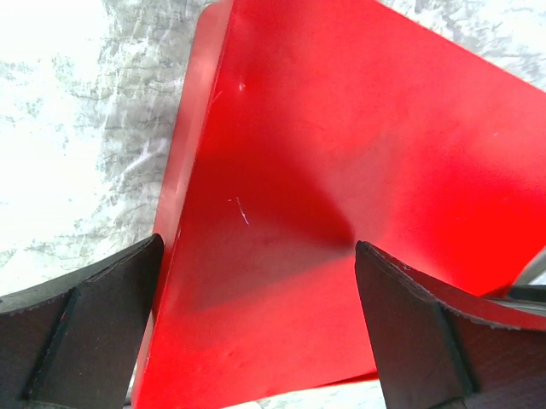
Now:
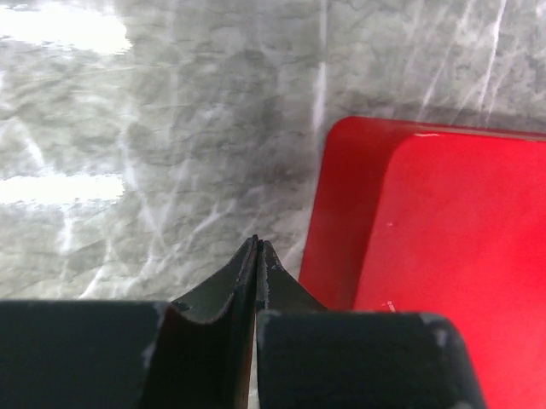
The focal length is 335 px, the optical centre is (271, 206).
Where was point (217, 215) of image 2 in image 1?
[148, 154]
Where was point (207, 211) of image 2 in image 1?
[138, 150]
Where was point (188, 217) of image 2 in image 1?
[118, 155]
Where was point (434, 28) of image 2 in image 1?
out of view
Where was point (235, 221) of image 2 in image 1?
[166, 161]
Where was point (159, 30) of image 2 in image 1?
out of view
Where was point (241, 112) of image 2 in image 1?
[167, 50]
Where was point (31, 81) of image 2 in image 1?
out of view
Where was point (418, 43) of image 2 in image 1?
out of view
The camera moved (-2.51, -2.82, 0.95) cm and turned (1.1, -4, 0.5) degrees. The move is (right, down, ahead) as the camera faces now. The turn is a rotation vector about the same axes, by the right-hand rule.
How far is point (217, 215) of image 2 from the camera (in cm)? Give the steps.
In image 1: (148, 154)
Lens distortion: small
Without the rotation = (148, 154) rotated by (-1.1, 4, -0.5) degrees = (174, 163)
Shift in y = 163 - 215 = -52 px
Pixels from centre = 163 - 206 = -43 px
Depth = (focal length * move down - pixels from centre * move ahead) / shift = (335 * (-2.82) - (-43) * 0.95) / (-52) = (-944.7 - (-40.85)) / (-52) = -903.85 / (-52) = 17.4 cm
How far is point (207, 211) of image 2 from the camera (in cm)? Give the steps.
In image 1: (138, 150)
Lens distortion: small
Without the rotation = (138, 150) rotated by (-1.1, 4, -0.5) degrees = (164, 159)
Shift in y = 159 - 211 = -52 px
Pixels from centre = 159 - 206 = -47 px
Depth = (focal length * move down - pixels from centre * move ahead) / shift = (335 * (-2.82) - (-47) * 0.95) / (-52) = (-944.7 - (-44.65)) / (-52) = -900.05 / (-52) = 17.3 cm
